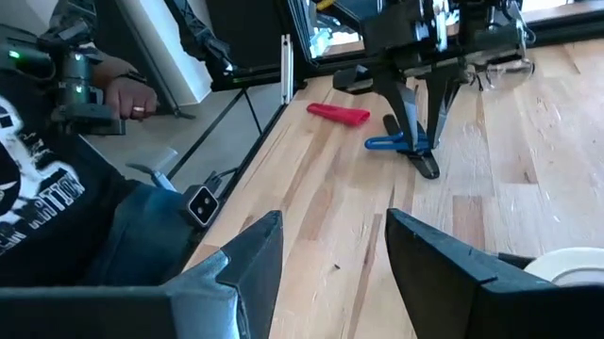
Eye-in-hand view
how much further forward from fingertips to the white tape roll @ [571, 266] About 9.5 cm along the axis.
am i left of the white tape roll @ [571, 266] Yep.
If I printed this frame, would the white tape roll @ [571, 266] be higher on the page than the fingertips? Nope.
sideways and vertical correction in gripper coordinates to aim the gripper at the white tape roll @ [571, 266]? You'd move 19.0 cm right and 9.4 cm down.
